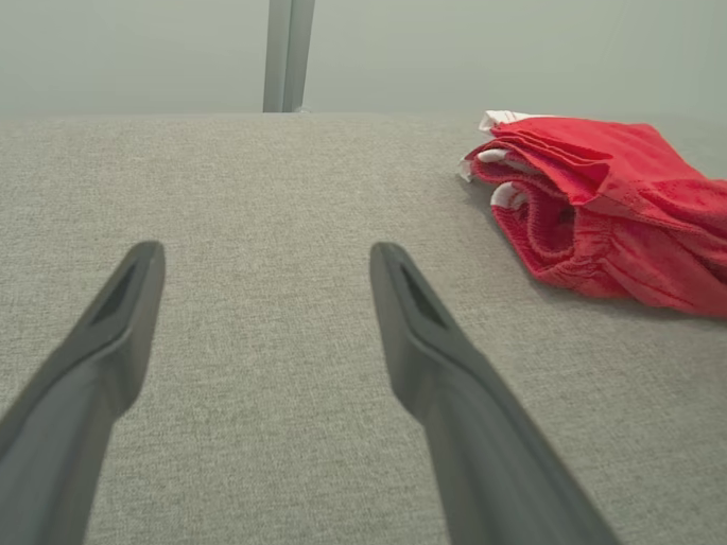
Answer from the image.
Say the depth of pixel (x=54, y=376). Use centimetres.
6.5
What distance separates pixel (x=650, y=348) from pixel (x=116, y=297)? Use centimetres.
27.9
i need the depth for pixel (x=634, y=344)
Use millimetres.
292
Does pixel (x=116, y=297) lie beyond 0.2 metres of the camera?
no
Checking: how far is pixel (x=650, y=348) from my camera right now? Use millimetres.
292
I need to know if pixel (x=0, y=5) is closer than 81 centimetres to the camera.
yes
